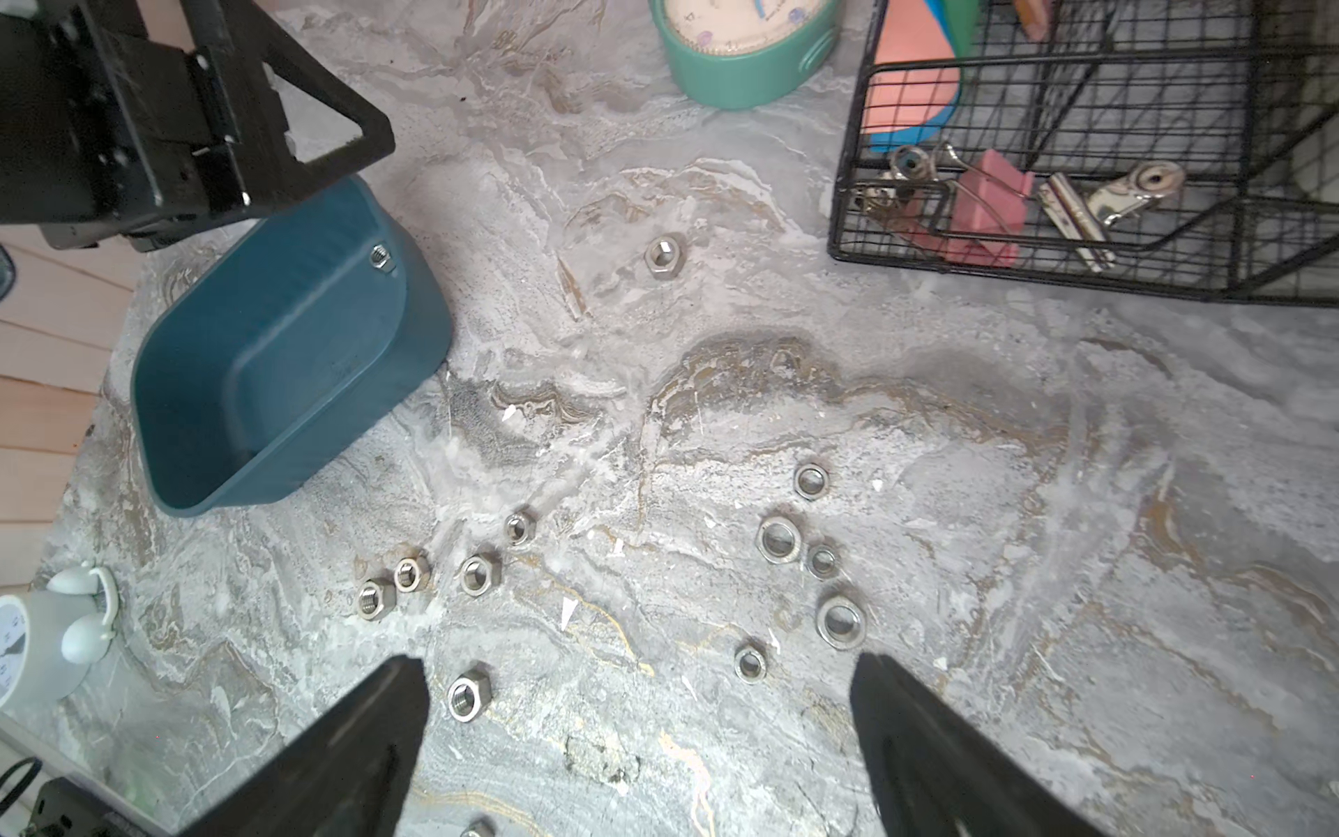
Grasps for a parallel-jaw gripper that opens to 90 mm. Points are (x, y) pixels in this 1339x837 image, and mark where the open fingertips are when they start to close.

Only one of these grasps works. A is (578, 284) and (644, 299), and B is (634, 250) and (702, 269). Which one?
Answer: B

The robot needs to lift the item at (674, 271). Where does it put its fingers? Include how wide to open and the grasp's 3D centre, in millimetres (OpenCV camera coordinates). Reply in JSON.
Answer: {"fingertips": [[637, 278], [695, 244]], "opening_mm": 46, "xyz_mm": [16, -98, 324]}

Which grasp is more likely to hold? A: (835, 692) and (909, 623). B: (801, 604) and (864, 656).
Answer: B

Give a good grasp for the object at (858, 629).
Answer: [[799, 640], [877, 598]]

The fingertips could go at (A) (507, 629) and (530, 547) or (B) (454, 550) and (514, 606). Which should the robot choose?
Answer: B

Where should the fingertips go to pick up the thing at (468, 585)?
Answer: [[483, 536], [487, 615]]

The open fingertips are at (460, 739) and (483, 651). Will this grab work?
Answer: Yes

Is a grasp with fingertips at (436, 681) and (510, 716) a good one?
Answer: Yes

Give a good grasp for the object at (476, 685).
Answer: [[461, 654], [485, 737]]

